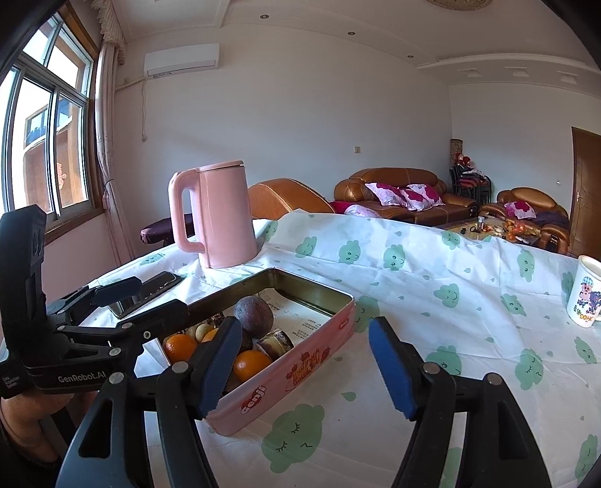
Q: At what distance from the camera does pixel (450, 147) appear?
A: ~369.2 cm
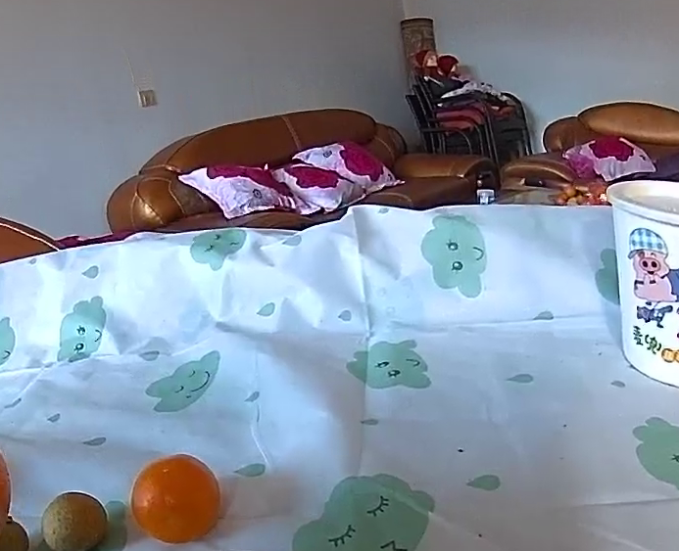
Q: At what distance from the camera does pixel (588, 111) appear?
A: ~374.9 cm
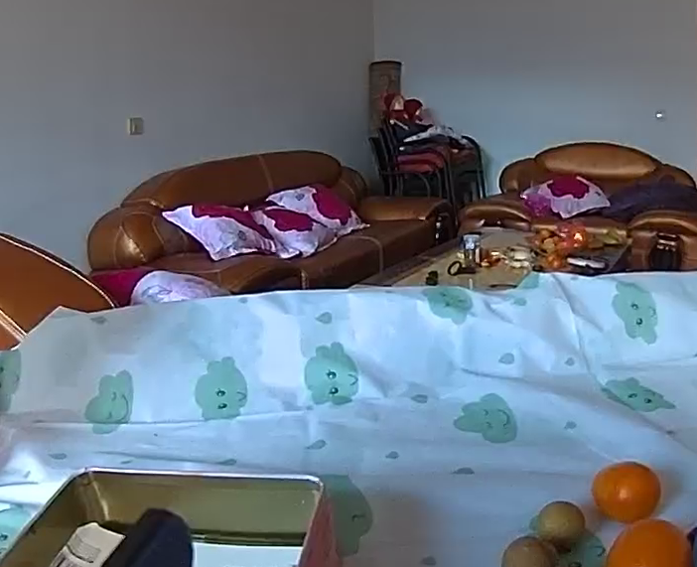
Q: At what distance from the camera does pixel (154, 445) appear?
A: ~42.7 cm
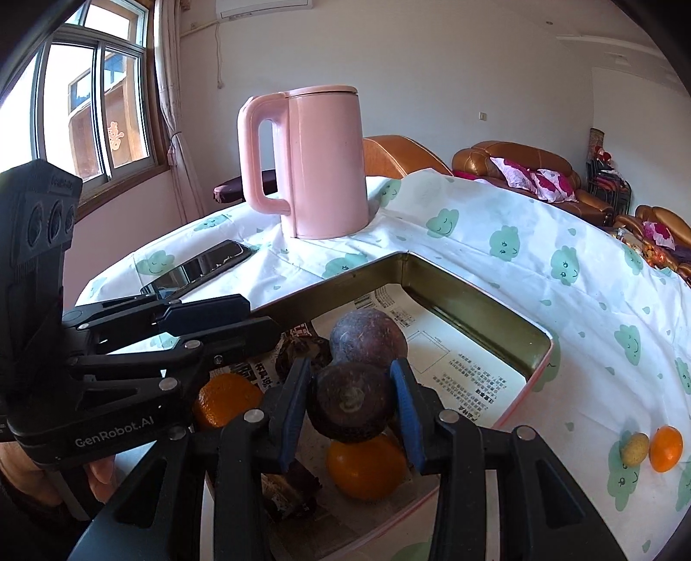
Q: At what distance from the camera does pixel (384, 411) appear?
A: ~9.4 cm
